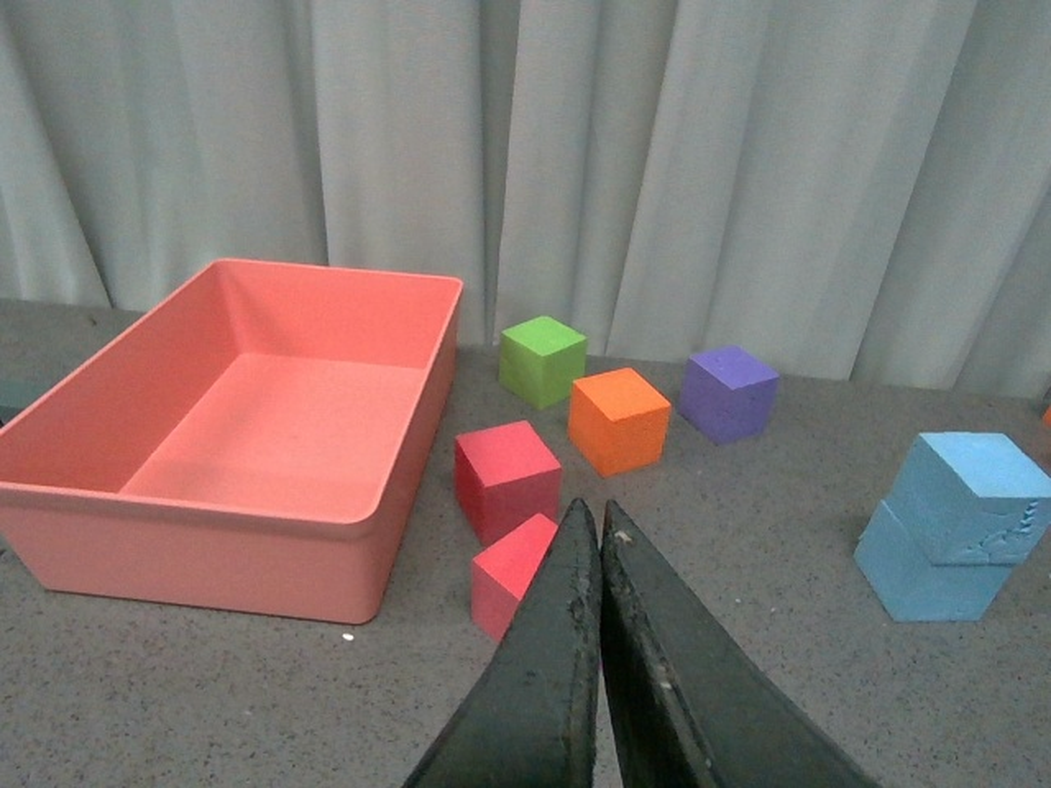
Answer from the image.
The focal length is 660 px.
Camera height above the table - 14 inches
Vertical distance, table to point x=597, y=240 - 5 inches
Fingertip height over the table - 11 inches
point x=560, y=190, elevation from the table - 7 inches
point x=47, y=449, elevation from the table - 3 inches
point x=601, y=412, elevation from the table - 2 inches
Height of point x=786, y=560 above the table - 0 inches
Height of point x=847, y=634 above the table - 0 inches
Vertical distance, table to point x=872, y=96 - 11 inches
